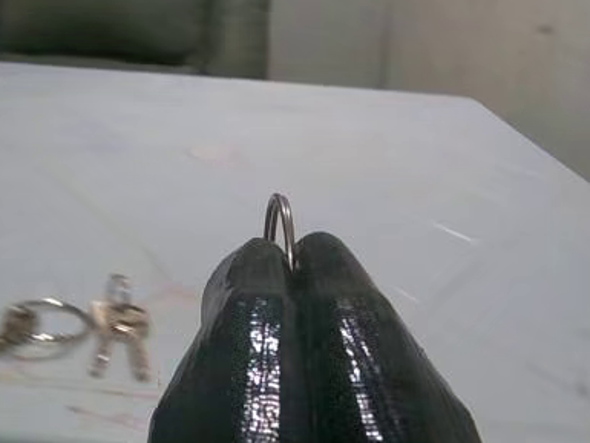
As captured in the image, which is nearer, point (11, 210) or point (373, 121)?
point (11, 210)

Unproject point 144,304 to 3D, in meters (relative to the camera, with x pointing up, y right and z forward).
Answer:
(-0.045, -0.081, 0.326)

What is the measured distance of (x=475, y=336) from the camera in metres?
0.341

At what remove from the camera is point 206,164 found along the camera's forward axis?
1.838 feet

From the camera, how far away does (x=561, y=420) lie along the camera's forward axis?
28.3 centimetres

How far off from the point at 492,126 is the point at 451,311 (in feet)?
1.778

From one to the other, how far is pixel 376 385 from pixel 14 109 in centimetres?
78.4

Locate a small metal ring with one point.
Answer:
[278, 223]

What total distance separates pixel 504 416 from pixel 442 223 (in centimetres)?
22.8

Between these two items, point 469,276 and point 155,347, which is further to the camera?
point 469,276

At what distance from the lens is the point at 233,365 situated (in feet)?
0.211

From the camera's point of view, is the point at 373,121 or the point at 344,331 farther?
the point at 373,121

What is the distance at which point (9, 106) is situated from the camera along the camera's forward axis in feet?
2.488

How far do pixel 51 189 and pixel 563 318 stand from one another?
0.363 meters

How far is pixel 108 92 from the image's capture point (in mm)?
847

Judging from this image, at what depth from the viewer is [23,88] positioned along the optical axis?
83.2 centimetres

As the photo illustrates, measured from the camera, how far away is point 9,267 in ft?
1.129

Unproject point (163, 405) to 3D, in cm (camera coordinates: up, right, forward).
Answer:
(-2.0, -1.5, 6.6)
